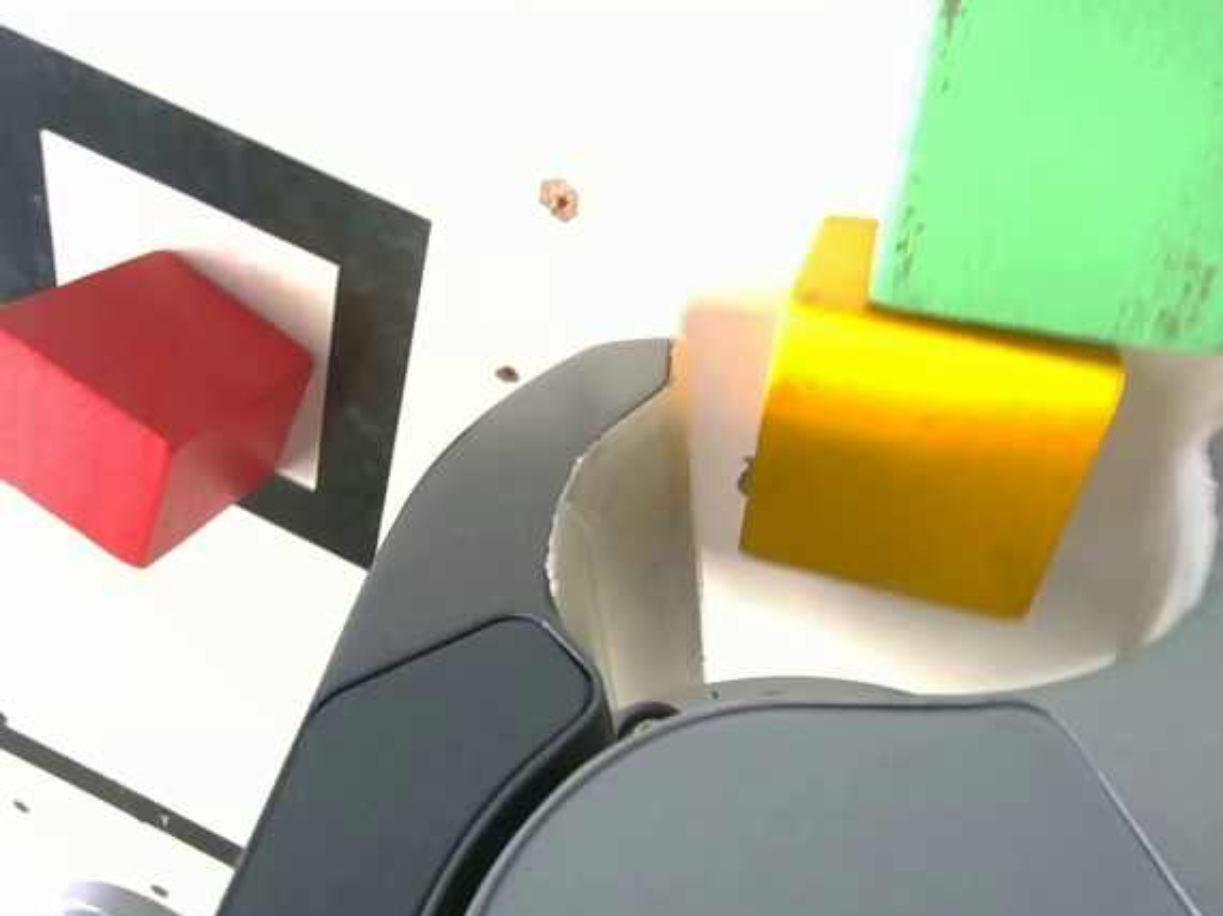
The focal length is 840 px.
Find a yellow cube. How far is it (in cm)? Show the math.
Position in the image: (927, 447)
Edge pixels: (770, 372), (1082, 482)
Size in pixels = √((1082 - 770)² + (482 - 372)²) = 331 px
Actual size ≈ 4.0 cm
Distance = focal length · actual size / size in pixels = 840 · 4.0 / 331 = 10.2 cm
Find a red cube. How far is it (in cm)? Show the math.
Position in the image: (151, 393)
Edge pixels: (49, 509), (212, 286)
Size in pixels = √((212 - 49)² + (509 - 286)²) = 276 px
Actual size ≈ 5.4 cm
Distance = focal length · actual size / size in pixels = 840 · 5.4 / 276 = 16.4 cm
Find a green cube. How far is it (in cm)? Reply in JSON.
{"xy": [1131, 82], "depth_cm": 8.1}
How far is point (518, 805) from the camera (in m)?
0.061
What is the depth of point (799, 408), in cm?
10.7
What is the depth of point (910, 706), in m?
0.059
